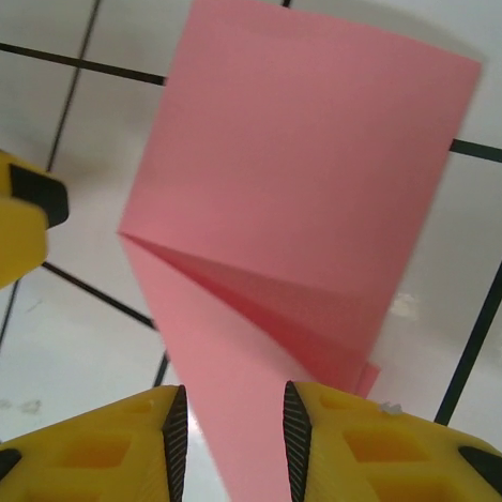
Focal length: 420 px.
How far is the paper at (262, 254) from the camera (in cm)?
15.6
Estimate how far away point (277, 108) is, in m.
0.160
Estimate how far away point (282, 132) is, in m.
0.158
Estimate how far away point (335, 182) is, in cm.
14.9
